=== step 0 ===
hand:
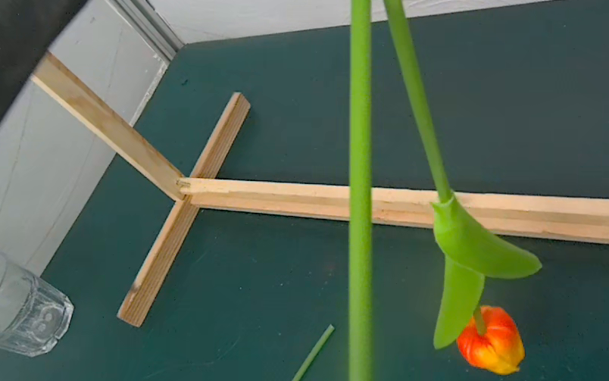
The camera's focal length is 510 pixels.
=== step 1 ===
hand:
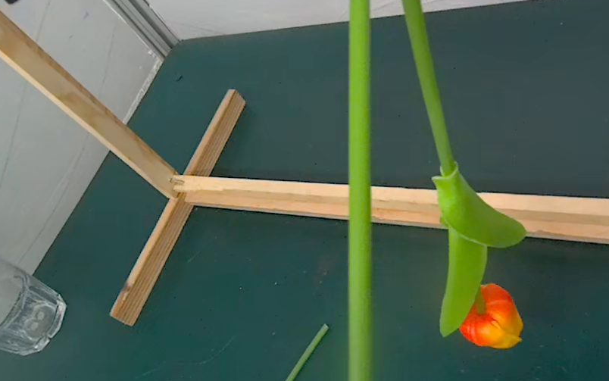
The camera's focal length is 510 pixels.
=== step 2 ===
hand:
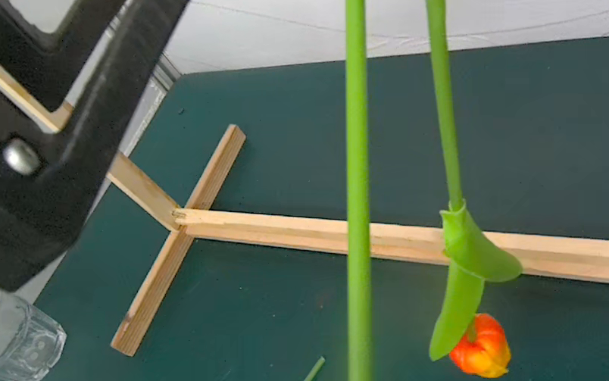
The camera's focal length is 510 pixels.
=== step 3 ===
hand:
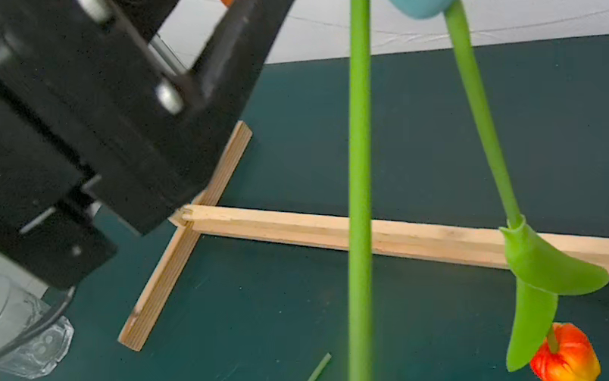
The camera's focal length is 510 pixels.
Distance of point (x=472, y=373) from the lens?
36.3 centimetres
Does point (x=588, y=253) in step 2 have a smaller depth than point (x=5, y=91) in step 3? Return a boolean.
false
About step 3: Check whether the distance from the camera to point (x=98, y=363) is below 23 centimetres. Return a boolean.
false
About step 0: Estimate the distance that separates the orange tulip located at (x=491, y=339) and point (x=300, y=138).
31.9 centimetres
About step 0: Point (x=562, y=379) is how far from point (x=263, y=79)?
49.2 centimetres
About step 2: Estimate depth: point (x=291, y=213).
54.9 centimetres
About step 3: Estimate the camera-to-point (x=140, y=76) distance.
10.8 centimetres
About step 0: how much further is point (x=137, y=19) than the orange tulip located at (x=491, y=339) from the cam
48.8 centimetres
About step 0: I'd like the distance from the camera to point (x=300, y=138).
57.2 centimetres
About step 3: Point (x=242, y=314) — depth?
50.1 centimetres
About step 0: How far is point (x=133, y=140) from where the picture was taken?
52.1 centimetres
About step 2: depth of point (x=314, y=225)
46.6 centimetres
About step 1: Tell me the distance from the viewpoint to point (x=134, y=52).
81.1 centimetres
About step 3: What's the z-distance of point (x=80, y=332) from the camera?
59.9 centimetres
